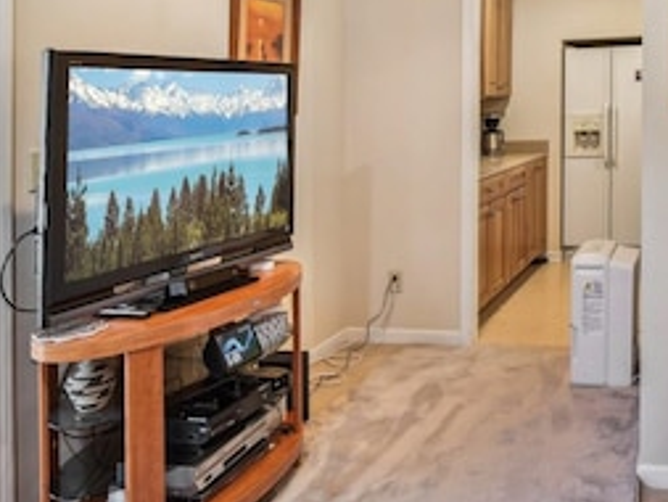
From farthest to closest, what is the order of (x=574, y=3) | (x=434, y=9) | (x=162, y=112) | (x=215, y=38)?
(x=574, y=3) → (x=434, y=9) → (x=215, y=38) → (x=162, y=112)

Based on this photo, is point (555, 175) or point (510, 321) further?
point (555, 175)

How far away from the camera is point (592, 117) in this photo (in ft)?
20.9

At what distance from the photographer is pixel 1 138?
2.55m

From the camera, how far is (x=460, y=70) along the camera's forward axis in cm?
423

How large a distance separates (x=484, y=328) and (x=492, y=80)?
5.20 feet

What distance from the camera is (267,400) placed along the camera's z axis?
10.1 ft

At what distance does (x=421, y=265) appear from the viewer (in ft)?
15.0

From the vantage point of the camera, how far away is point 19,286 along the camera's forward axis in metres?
2.66

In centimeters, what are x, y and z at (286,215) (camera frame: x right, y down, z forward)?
(-16, -15, 321)

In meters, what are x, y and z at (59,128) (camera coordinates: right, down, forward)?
(-0.69, -0.34, 2.31)

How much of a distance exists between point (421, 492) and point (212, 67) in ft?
5.25

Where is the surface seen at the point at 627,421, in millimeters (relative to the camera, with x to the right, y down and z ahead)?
(1227, 722, 3314)

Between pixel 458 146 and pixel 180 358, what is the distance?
190 cm

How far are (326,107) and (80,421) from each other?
2.28 metres

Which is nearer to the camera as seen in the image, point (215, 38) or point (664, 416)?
point (664, 416)

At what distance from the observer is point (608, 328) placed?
3706 millimetres

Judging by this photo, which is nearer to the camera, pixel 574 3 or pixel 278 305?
pixel 278 305

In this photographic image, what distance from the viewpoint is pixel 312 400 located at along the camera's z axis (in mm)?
3930

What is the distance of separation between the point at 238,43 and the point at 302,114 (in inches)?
24.0

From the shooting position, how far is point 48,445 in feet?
8.26

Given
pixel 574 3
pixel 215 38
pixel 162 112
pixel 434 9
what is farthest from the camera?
pixel 574 3

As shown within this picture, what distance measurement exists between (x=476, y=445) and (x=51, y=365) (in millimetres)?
1566
